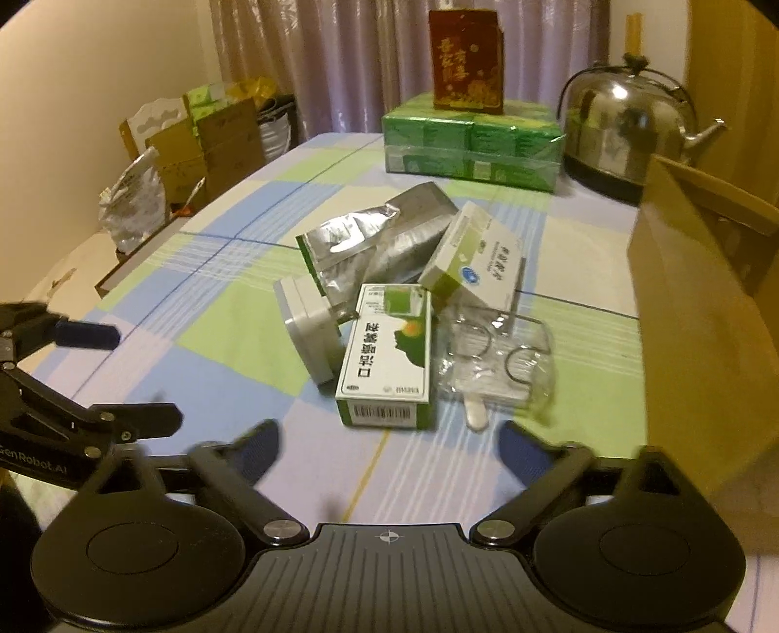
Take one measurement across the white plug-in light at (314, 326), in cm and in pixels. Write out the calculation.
Actual size ≈ 3.1 cm
Edge pixels: (290, 337), (336, 318)
Size in the image = sqrt((336 - 290)^2 + (337 - 318)^2) = 50 px
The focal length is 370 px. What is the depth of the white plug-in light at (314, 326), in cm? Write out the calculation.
Distance from the camera = focal length * actual size / size in the image = 370 * 3.1 / 50 = 22.9 cm
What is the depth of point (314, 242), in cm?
30.7
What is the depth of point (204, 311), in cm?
32.7
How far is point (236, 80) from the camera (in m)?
1.445
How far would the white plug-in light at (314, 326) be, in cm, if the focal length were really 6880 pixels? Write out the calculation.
Distance from the camera = focal length * actual size / size in the image = 6880 * 3.1 / 50 = 426.6 cm
